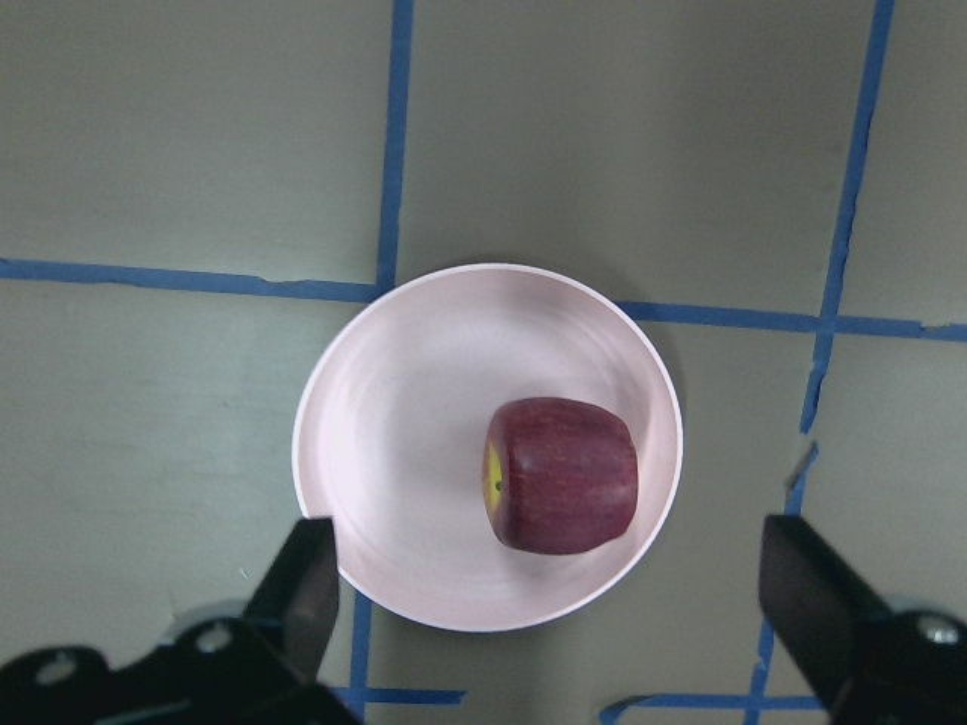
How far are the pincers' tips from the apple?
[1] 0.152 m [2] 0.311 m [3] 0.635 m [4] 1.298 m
[1] 0.152 m
